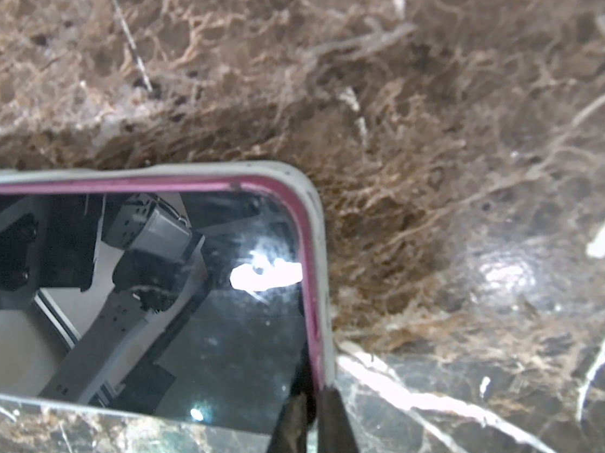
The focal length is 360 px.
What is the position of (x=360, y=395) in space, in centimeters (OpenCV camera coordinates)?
(1.8, 4.8, 11.4)

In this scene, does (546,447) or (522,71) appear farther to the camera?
(546,447)

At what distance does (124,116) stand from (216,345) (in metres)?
0.063

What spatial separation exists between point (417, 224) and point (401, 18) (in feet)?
0.149

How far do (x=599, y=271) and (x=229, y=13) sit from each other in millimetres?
105

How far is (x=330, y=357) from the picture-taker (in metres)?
0.105

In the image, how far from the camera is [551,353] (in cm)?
9.6

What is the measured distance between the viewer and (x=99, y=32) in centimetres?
9.1

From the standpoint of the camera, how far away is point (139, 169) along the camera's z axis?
0.102m

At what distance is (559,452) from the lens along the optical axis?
0.107m

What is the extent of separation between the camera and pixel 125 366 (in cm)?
11.2

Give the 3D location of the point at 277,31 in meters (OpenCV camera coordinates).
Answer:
(-0.006, -0.043, 0.082)

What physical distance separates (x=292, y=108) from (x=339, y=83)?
0.042ft

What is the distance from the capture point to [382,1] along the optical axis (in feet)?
0.247

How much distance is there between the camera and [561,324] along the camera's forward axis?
3.65 inches

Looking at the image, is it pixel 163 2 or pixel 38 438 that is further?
pixel 38 438

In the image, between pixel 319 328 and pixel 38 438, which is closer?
pixel 319 328
